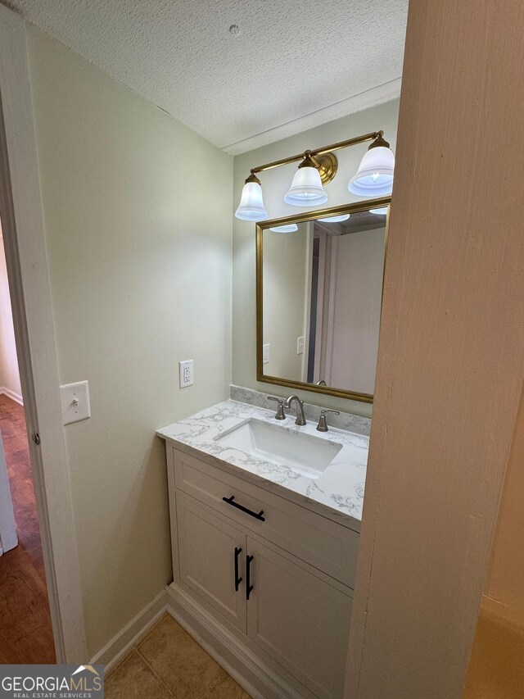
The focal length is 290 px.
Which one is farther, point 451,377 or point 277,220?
point 277,220

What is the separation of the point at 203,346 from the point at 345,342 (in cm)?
68

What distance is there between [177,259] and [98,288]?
0.37 m

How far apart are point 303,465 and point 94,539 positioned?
0.85 metres

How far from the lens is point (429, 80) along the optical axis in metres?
0.35

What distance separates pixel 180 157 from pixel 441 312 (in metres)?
1.28

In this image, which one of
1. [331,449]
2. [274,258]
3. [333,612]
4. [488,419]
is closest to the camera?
[488,419]

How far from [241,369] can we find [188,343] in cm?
36

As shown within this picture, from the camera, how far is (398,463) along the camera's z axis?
42 cm

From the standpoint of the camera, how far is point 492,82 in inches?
12.3

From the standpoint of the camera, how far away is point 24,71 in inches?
30.9

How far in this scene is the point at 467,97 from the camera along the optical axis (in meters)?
0.33

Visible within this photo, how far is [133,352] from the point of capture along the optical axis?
1150 millimetres

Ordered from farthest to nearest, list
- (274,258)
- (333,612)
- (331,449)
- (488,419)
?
1. (274,258)
2. (331,449)
3. (333,612)
4. (488,419)

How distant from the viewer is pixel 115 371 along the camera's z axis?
1094 mm

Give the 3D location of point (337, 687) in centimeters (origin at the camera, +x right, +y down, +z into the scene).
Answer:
(24, 107, 92)

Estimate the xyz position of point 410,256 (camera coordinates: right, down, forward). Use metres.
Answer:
(0.19, -0.12, 0.38)

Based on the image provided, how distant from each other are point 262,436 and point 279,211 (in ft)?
3.49

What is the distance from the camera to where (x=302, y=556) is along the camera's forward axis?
3.05 feet

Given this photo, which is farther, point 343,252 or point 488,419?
point 343,252

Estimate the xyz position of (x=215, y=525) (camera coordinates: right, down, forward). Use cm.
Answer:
(-18, 69, 115)

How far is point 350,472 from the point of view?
1.00 meters

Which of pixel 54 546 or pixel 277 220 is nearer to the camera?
pixel 54 546
